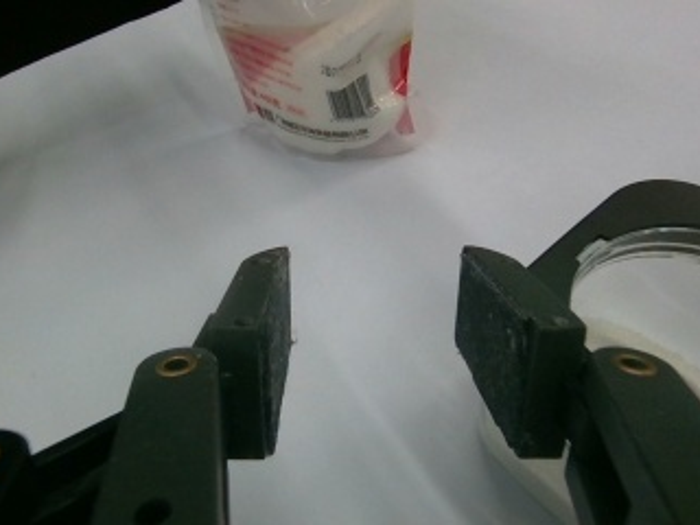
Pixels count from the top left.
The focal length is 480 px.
Depth to the jar at x=685, y=285, please.
1: 40 cm
2: 20 cm
2
So how far away from us is the pouch at x=324, y=75 in this picture?
1: 22 cm
2: 15 cm
1
How much distance separates the camera from the spot at x=141, y=289?
1: 37 cm
2: 24 cm
2
The spot at x=123, y=71 and the spot at x=565, y=117: which of them is farther from the lens?
1: the spot at x=565, y=117
2: the spot at x=123, y=71
2
I'd like to know the distance between the pouch at x=324, y=75 and the jar at x=685, y=285.
1: 18 cm
2: 82 cm
3: 39 cm
4: 8 cm
1
How far does the camera sit from the spot at x=552, y=307?
1: 4 cm
2: 8 cm
2
does the spot at x=274, y=114 sit closer to the lens than the spot at x=99, y=38 does
1: Yes
2: No
1
Work out how far the spot at x=73, y=259 is from the camera's viewpoint.
1: 57 cm
2: 27 cm
3: 12 cm
2
